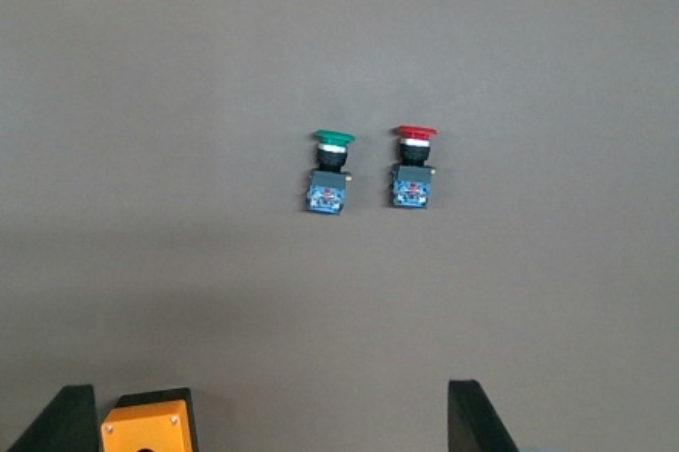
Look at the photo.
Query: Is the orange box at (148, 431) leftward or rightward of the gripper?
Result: left
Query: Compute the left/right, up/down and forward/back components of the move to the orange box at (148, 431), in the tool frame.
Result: left: 13.6 cm, down: 21.9 cm, forward: 36.1 cm
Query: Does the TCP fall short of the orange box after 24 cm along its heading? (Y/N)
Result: Y
